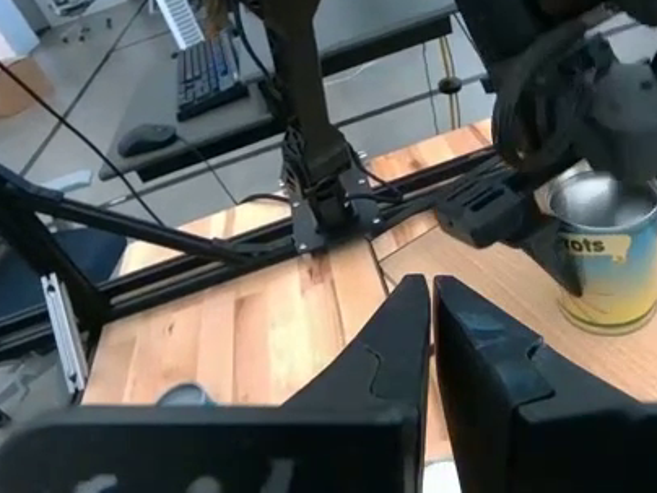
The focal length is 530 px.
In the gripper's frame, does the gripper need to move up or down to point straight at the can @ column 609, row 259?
down
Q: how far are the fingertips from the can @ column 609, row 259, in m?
approx. 0.248 m
